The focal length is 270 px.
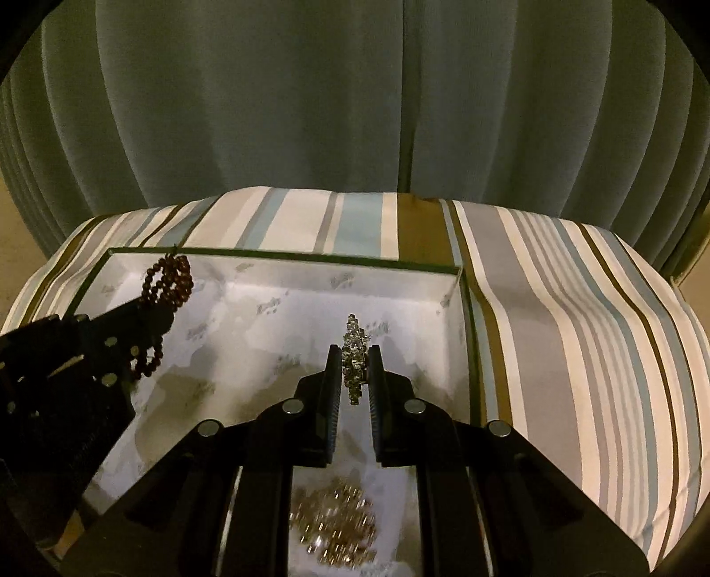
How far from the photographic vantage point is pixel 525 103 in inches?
14.51

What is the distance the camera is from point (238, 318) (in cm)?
18.1

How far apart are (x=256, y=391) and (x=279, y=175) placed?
0.479 m

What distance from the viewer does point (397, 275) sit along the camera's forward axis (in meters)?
0.170

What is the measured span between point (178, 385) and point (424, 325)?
0.171m

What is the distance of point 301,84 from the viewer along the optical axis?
14.18 inches

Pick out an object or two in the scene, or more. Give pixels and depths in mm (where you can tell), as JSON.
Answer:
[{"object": "shallow white tray", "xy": [275, 260], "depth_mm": 177}, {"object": "silvery sparkling chain", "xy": [355, 355]}, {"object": "striped cloth", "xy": [555, 311], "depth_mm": 180}]

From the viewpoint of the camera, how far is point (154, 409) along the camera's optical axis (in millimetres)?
134

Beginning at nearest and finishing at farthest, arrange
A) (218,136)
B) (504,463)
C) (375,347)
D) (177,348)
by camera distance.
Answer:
1. (504,463)
2. (375,347)
3. (177,348)
4. (218,136)

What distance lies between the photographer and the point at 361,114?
40.2 centimetres

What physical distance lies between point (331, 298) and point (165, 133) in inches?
22.82

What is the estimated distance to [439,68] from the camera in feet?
1.048

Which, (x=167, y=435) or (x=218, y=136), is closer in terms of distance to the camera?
(x=167, y=435)

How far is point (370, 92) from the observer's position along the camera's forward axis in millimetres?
368

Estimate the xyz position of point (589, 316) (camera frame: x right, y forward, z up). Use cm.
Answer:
(20.5, 17.2, -2.5)

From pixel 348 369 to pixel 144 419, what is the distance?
0.151 meters

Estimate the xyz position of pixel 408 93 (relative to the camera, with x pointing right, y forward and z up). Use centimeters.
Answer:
(8.8, 36.6, 32.5)

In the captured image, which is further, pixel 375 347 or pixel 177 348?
pixel 177 348
